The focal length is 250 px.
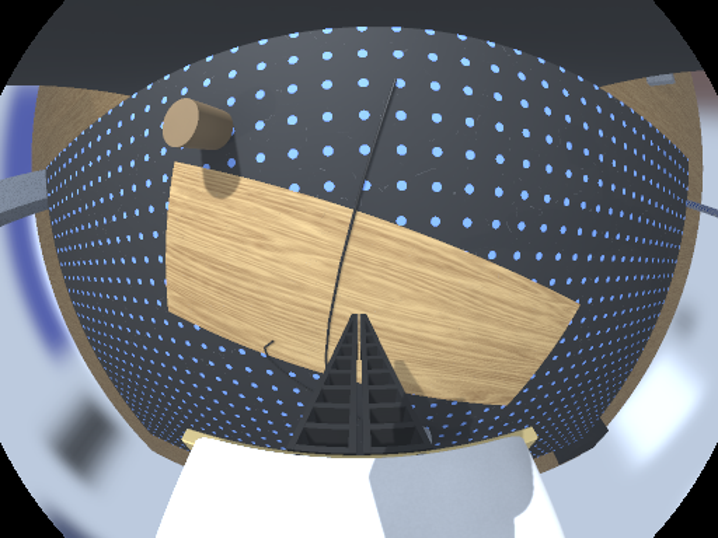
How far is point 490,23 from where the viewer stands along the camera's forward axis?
0.954 feet

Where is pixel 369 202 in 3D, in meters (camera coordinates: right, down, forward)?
(0.010, -0.063, 0.229)

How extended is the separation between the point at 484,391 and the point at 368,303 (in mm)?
246

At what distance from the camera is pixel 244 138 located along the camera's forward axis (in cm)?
20.8

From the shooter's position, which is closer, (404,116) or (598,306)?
(404,116)

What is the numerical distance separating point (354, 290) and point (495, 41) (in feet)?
2.250

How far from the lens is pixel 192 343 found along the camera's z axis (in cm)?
30.7

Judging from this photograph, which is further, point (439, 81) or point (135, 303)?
point (135, 303)

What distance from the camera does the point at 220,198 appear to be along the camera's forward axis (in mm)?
230

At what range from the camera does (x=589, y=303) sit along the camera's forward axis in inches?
10.23

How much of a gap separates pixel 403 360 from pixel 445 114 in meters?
0.283

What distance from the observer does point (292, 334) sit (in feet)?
0.941

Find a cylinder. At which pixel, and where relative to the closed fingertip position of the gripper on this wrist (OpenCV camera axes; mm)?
(197, 125), offset (-133, -150, 3)

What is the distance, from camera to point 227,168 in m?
0.219

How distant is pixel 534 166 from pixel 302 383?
0.400 meters

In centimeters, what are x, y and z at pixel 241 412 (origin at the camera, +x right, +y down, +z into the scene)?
(-21.2, 26.0, 36.1)

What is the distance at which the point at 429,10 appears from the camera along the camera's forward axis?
295 millimetres

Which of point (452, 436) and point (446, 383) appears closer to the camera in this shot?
point (446, 383)
